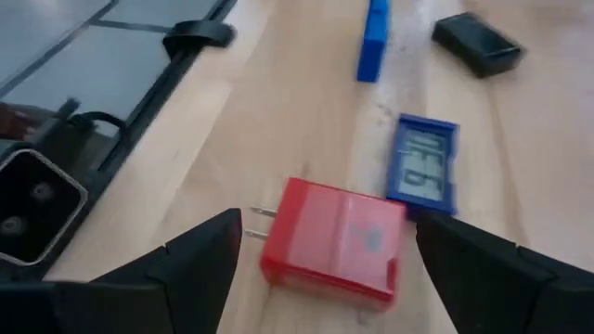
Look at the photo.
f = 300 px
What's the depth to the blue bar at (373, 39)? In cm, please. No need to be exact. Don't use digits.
Twenty centimetres
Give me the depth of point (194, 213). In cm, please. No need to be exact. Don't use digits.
Sixteen centimetres
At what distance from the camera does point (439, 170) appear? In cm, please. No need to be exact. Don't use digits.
Sixteen centimetres
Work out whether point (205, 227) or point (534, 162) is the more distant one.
Point (534, 162)
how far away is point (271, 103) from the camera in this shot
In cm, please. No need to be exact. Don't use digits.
Twenty-one centimetres
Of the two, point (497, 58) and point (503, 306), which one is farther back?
Point (497, 58)
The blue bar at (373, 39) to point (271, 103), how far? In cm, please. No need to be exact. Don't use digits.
Eight centimetres
